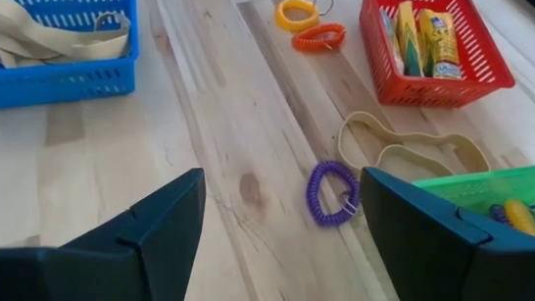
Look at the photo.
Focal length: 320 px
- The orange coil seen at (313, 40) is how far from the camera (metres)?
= 0.346
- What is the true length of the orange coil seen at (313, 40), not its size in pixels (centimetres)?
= 5.8
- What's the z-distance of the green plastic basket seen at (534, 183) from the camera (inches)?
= 9.3
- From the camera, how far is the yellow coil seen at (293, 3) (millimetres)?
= 381
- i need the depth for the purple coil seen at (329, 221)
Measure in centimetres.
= 24.9
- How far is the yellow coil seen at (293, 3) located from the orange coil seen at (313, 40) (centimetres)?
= 6.7
